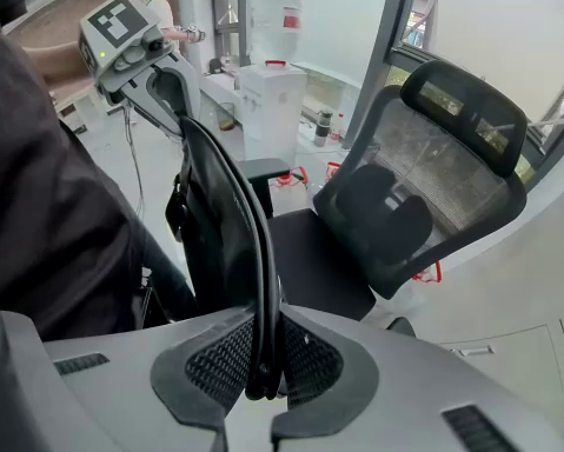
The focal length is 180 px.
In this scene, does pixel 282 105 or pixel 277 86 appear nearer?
pixel 277 86

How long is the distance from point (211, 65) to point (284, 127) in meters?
2.302

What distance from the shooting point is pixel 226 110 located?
1.903 metres

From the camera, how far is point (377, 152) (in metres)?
0.512

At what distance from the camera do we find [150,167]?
150.9cm

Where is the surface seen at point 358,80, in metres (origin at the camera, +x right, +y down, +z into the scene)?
(0.479, -0.871, 0.849)

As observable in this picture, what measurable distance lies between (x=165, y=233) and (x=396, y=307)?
4.853 ft

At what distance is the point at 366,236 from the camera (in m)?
0.583

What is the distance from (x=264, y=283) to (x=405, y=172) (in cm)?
55.5

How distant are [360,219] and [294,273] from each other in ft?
0.961

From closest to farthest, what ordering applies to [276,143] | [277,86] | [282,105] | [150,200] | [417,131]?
[417,131] < [277,86] < [282,105] < [276,143] < [150,200]

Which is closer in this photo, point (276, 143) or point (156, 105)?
point (156, 105)

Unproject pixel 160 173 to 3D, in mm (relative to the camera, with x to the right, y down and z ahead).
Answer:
(-1189, -514, 1477)

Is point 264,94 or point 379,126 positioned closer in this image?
point 379,126

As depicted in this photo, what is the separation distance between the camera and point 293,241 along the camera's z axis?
0.670m

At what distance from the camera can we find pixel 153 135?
1.784 m

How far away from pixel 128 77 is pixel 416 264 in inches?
28.13

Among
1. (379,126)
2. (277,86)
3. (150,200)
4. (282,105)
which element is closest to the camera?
(379,126)

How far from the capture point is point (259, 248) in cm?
10.3

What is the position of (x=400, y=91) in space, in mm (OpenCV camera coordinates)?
(347, -378, 381)

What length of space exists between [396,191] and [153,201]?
1683mm

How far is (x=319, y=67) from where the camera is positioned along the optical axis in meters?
0.992

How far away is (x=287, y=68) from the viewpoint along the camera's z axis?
0.763 metres
